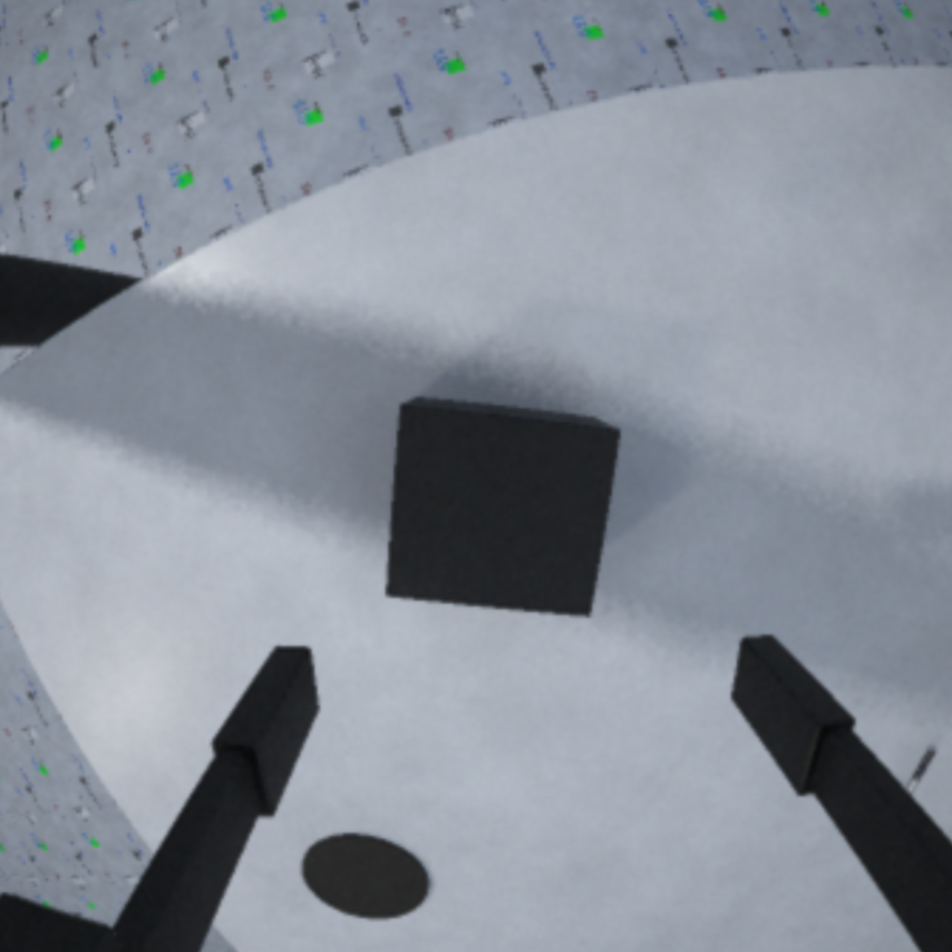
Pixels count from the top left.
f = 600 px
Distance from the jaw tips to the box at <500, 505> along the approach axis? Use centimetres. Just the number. 11.5
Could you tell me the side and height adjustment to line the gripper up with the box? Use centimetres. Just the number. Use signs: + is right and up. (-0.2, 0.9)
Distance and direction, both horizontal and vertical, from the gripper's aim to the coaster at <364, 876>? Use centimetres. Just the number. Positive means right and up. (-8.7, -25.4)
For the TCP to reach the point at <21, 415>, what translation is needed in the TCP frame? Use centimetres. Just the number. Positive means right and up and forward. (-27.4, 5.1, 17.7)
